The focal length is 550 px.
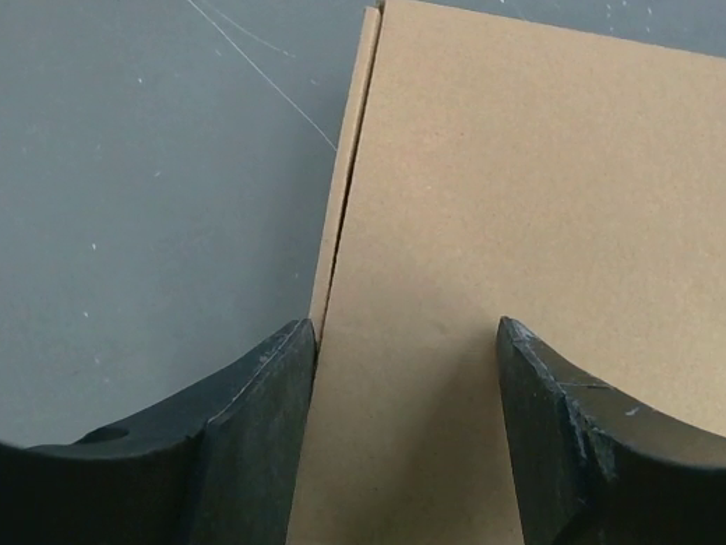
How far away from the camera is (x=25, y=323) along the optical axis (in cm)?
21.4

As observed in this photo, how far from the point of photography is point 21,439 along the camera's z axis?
200 mm

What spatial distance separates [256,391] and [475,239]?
8.8 cm

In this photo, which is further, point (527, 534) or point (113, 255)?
point (113, 255)

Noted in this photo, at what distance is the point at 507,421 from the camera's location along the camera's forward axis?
0.131 metres

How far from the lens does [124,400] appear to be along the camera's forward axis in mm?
206

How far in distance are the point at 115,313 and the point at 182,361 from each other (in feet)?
0.107

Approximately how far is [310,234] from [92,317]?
0.090 m

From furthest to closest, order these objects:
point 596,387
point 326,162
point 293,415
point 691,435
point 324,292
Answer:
1. point 326,162
2. point 324,292
3. point 293,415
4. point 596,387
5. point 691,435

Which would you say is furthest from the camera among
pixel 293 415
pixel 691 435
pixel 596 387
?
pixel 293 415

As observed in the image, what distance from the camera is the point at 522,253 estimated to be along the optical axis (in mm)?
161

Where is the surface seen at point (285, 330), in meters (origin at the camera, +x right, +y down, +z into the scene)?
(-0.019, 0.014, 0.138)

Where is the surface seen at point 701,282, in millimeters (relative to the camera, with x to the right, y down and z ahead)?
(103, 3, 158)

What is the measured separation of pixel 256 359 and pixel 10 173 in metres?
0.181

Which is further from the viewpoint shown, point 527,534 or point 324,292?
point 324,292

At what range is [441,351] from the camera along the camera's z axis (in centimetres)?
15.1

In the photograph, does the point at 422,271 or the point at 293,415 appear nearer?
the point at 293,415

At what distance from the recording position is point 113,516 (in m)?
0.055

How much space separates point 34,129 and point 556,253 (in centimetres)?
22.1

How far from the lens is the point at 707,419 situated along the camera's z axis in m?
0.145

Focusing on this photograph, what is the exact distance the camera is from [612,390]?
9.3 centimetres

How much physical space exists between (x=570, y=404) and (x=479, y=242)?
8.1 centimetres

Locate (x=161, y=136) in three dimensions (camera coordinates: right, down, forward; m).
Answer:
(-0.088, -0.059, 0.242)
